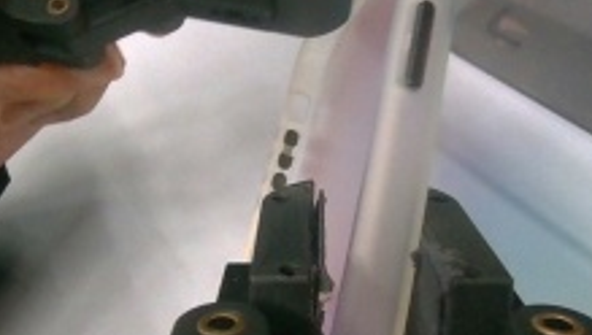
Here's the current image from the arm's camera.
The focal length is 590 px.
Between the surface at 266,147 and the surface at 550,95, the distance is 13.1 cm.
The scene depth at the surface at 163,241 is 28.5 cm.
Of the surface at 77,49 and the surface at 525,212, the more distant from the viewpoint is the surface at 525,212.
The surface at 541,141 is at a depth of 23.8 cm.
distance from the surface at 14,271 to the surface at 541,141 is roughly 27.2 cm
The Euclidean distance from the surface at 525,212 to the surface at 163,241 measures 16.6 cm.
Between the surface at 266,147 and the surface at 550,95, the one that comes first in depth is the surface at 550,95.
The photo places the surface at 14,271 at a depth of 31.5 cm.
